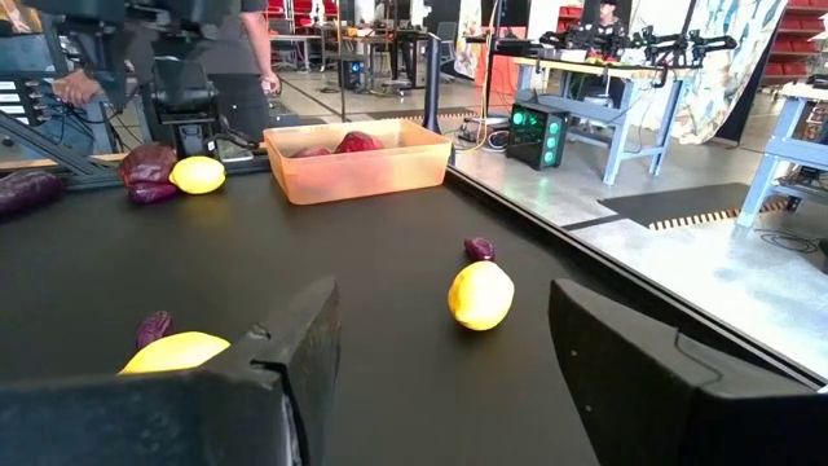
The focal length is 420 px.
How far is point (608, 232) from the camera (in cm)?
256.0
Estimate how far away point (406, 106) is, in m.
4.679
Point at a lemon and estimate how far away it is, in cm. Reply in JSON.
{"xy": [197, 175], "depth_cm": 59.2}
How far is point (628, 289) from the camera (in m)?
0.395
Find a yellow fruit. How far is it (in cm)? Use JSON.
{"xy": [481, 293], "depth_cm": 33.6}
